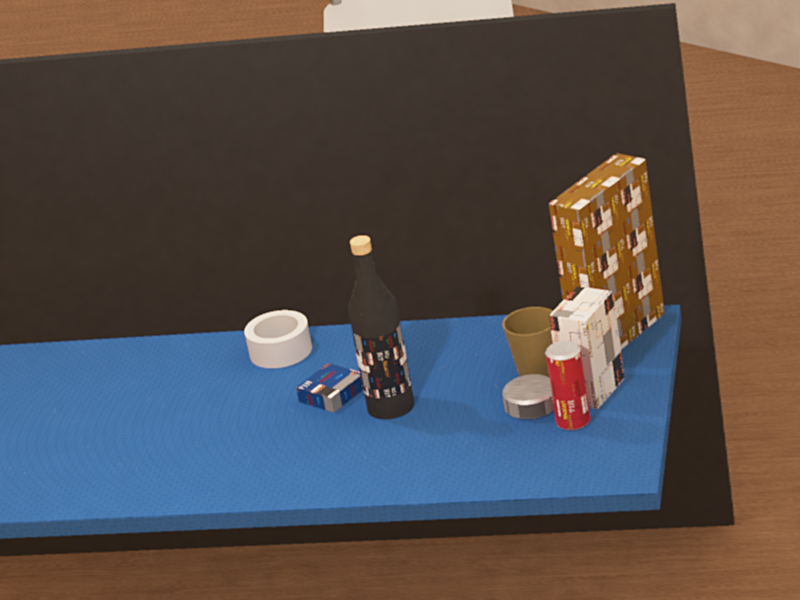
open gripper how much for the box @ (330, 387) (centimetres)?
~9 centimeters
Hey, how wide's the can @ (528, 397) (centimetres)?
~7 centimeters
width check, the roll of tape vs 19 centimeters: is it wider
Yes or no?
no
